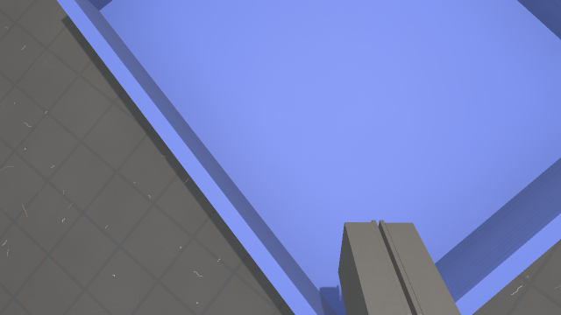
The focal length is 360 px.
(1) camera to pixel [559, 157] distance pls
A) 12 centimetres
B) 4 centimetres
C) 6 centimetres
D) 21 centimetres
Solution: D
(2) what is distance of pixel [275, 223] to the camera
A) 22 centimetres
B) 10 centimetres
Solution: A
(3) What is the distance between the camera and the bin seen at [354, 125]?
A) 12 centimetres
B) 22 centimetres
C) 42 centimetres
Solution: B
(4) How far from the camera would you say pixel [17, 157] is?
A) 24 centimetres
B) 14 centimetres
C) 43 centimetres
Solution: A
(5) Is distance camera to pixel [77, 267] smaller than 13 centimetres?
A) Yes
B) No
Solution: B
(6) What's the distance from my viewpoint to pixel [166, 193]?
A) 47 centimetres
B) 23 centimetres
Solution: B
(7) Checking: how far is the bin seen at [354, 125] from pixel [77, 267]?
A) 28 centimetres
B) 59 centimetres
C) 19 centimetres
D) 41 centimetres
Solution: C
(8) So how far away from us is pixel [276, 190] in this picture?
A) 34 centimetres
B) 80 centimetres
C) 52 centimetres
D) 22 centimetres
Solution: D
